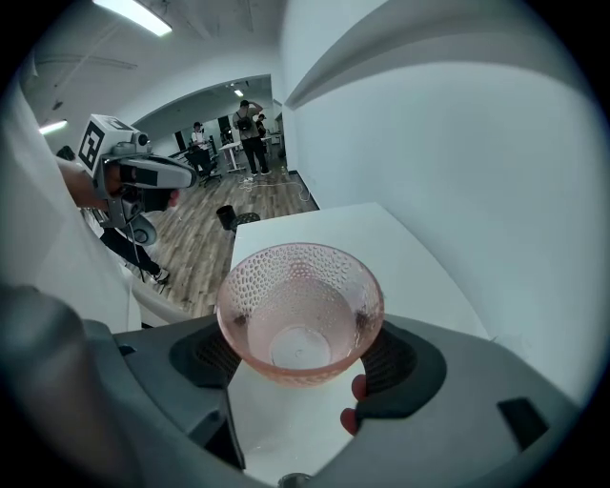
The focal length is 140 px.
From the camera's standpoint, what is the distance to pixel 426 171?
36.0cm

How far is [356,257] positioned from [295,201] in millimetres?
2006

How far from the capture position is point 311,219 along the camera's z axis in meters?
0.534

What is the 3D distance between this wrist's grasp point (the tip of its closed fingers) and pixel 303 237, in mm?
365

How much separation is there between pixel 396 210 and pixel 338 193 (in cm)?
64.8

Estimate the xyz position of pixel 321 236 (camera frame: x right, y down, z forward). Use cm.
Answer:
(6.1, -1.9, 46.3)

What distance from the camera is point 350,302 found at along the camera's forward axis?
0.275ft

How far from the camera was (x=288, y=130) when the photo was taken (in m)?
2.594

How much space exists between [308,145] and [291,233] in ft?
5.926

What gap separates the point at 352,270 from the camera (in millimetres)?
83

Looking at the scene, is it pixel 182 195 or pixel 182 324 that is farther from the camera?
pixel 182 195

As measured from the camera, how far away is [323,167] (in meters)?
1.367

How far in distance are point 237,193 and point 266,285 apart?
3074 millimetres

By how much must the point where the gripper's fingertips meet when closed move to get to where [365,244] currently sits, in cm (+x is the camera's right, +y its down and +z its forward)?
(20.0, -4.7, 31.8)

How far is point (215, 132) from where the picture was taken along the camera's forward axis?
3.945m

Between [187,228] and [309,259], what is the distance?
261.4 centimetres

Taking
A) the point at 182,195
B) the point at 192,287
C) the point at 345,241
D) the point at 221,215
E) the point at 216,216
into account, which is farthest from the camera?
the point at 182,195

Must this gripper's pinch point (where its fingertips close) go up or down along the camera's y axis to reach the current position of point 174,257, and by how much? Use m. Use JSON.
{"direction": "down", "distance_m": 0.142}

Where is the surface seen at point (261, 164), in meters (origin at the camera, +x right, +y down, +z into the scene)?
(-0.992, -1.892, 3.182)

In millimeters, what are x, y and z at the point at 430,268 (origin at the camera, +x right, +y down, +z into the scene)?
(371, 75, 338)

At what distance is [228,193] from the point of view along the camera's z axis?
2691 millimetres

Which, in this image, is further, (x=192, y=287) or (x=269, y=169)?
(x=269, y=169)

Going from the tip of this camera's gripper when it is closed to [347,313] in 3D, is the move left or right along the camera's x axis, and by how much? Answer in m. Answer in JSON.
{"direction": "right", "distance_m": 0.035}

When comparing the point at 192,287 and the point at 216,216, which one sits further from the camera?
the point at 216,216

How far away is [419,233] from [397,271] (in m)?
0.223

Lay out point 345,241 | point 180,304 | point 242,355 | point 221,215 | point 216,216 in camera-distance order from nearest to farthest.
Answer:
point 242,355, point 345,241, point 180,304, point 221,215, point 216,216

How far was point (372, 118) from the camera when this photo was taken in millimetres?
526
